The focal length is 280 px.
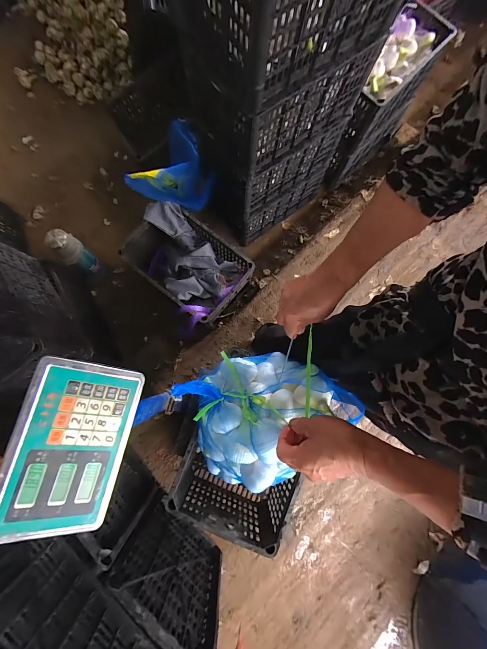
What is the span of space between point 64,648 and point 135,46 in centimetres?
190.2

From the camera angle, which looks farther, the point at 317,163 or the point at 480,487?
the point at 317,163

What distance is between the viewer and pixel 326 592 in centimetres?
93.5

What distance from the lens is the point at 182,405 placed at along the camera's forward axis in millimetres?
959

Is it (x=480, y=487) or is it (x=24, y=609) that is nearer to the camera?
(x=480, y=487)

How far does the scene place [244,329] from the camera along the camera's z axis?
1.112 meters

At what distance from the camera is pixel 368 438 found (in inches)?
11.55

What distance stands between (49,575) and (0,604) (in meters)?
0.088

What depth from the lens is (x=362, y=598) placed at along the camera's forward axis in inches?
36.87

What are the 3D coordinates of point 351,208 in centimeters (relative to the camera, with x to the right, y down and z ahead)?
(49.2, -52.7, 125.6)

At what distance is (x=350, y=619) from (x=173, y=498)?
811 millimetres

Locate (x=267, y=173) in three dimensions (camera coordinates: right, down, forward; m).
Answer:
(0.080, -0.497, 0.907)

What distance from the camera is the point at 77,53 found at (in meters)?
1.378

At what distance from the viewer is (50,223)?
1.346 metres

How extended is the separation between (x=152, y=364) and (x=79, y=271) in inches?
20.19

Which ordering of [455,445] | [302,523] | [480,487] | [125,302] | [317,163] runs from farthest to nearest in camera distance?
[125,302] → [317,163] → [302,523] → [455,445] → [480,487]

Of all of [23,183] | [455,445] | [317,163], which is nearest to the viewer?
[455,445]

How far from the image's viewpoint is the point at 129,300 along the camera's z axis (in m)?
1.223

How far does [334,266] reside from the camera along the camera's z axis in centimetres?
33.6

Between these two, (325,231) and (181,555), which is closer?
(181,555)

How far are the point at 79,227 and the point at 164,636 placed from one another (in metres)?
1.513

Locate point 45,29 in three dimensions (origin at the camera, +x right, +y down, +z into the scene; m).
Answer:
(-1.023, -1.530, 1.431)

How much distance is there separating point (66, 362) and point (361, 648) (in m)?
1.314
